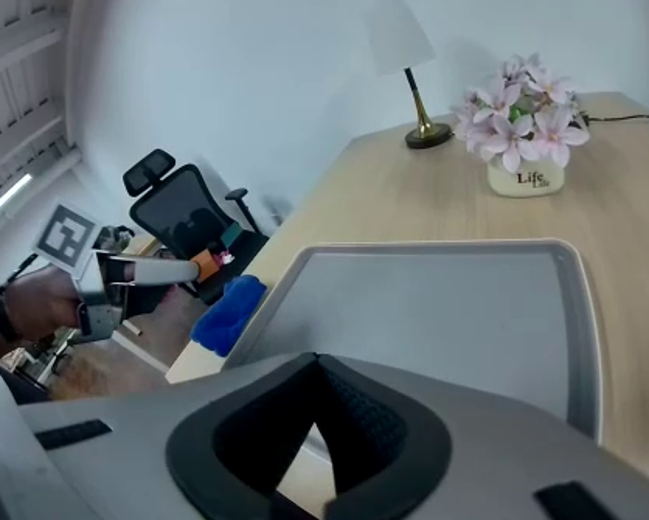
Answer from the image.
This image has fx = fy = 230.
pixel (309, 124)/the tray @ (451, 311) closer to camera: The tray @ (451, 311)
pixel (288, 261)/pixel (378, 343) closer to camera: Pixel (378, 343)
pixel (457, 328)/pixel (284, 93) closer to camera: Pixel (457, 328)
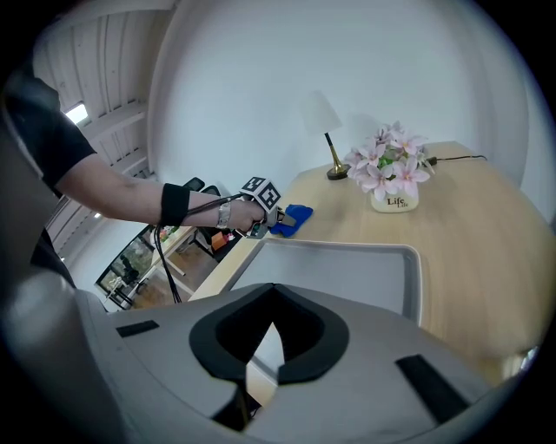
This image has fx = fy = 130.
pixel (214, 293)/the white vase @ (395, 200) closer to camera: The white vase @ (395, 200)
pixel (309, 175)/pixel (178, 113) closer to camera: Pixel (309, 175)
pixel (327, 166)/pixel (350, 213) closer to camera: Pixel (350, 213)
